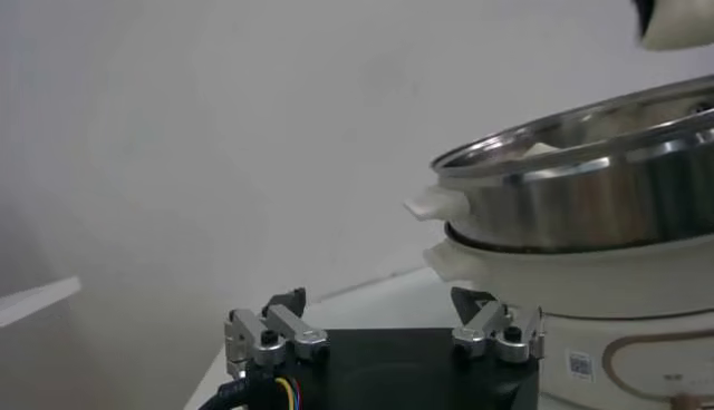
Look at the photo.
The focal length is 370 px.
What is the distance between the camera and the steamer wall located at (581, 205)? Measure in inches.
Approximately 9.6 in.
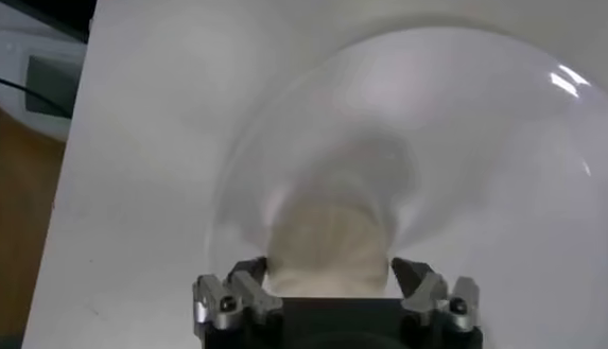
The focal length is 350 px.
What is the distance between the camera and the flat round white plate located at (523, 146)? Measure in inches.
Approximately 9.5 in.
